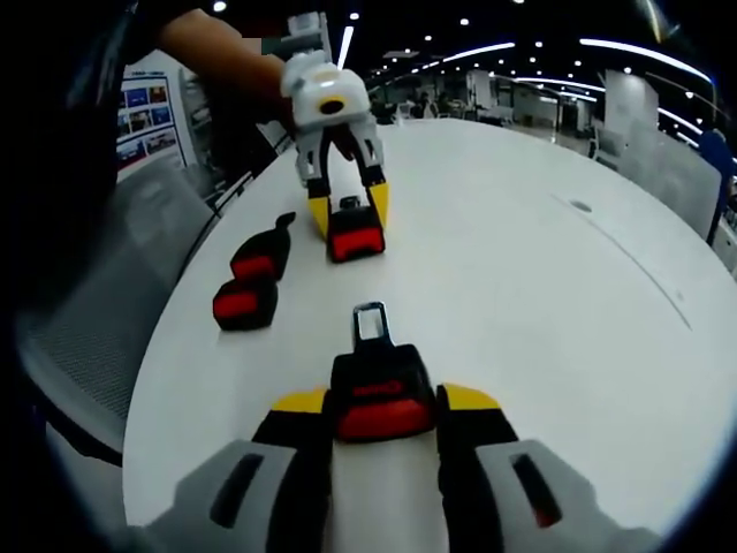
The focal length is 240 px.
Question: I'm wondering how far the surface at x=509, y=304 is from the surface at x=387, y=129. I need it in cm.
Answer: 113.7 centimetres.

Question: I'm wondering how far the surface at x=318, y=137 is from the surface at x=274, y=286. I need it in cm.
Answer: 16.3 centimetres.

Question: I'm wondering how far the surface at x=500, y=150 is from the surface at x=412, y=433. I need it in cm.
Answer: 72.6 centimetres.

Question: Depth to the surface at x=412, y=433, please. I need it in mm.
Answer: 98 millimetres.

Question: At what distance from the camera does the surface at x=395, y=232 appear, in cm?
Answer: 25.7 centimetres.

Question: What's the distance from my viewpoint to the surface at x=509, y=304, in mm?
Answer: 165 millimetres.

